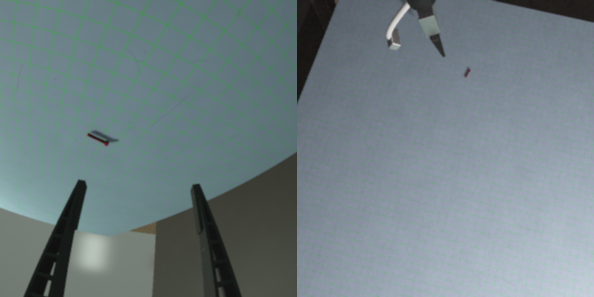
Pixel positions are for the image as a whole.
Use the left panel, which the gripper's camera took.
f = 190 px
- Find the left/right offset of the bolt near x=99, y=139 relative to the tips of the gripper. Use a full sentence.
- The lateral shift required before the jaws line up with the bolt near x=99, y=139 is 4.6 cm to the left.
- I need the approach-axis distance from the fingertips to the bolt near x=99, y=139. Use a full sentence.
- In the pointing direction, the distance still to close between the jaws and the bolt near x=99, y=139 is 9.2 cm.
